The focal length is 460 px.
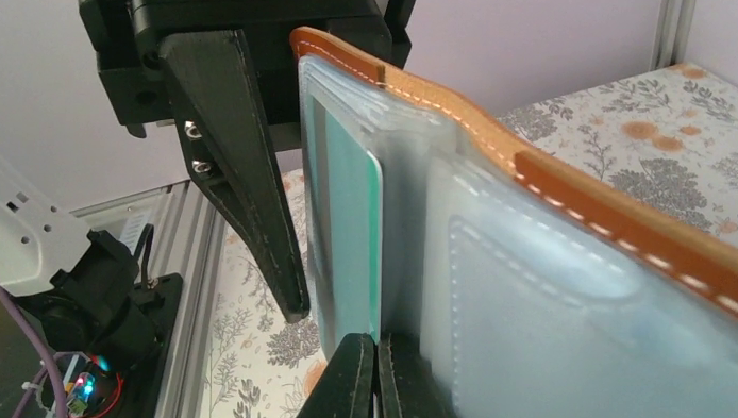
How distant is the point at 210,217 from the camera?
0.648 m

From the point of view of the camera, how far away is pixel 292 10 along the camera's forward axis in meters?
0.133

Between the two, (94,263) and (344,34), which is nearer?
(344,34)

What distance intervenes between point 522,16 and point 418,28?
5.84 inches

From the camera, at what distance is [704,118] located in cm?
55.8

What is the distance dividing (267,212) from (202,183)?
47mm

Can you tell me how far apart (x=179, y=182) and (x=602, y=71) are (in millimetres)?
688

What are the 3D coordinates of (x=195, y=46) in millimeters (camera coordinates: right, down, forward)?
(-46, -43, 119)

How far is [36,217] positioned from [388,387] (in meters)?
0.398

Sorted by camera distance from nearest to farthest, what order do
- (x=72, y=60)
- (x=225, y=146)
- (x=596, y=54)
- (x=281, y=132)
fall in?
(x=225, y=146) < (x=281, y=132) < (x=72, y=60) < (x=596, y=54)

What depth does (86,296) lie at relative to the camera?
1.271 ft

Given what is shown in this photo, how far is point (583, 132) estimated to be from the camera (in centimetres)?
59.3

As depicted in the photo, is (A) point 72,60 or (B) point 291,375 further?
(A) point 72,60

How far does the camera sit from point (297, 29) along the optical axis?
0.129 m

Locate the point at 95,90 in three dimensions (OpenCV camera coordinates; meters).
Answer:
(-0.373, -0.161, 0.614)

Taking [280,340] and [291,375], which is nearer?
[291,375]

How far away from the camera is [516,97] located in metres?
0.703

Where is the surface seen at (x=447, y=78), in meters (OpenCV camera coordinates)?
(0.115, -0.194, 0.667)

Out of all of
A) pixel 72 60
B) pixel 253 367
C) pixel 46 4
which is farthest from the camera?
pixel 72 60

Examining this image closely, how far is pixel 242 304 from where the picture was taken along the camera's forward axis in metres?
0.514

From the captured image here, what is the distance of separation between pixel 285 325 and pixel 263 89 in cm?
36.4

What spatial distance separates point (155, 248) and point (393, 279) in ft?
1.985

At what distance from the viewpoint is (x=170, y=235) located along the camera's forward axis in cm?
63.4
